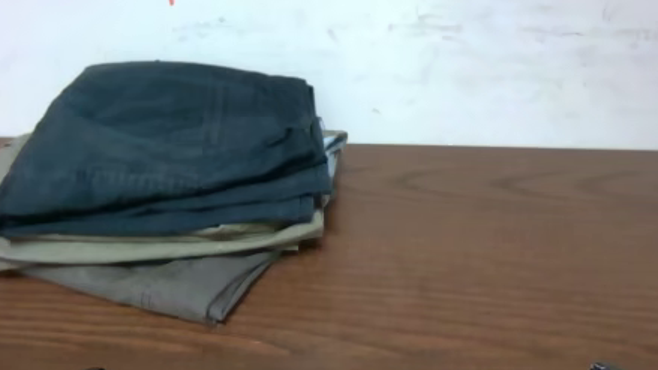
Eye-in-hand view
- Say the depth of the spot at (652, 152). Answer in centimeters.
- That's 58.9 centimeters.
- whats closer to the camera the spot at (505, 255) or the spot at (284, 57)
- Going with the spot at (505, 255).
- Give me the range from the camera to the spot at (382, 255). Answer in centimeters.
- Depth: 40.4 centimeters.
- Out of the spot at (465, 249) and the spot at (492, 198), which one is the farther away?
- My answer is the spot at (492, 198).
- How far off is the spot at (99, 339) from whoever took this picture? Answer in centimeters.
- I'd estimate 32.3 centimeters.
- How far is the spot at (465, 249) located from the spot at (382, 255)? Answer in centimeters.
- roughly 7.2 centimeters
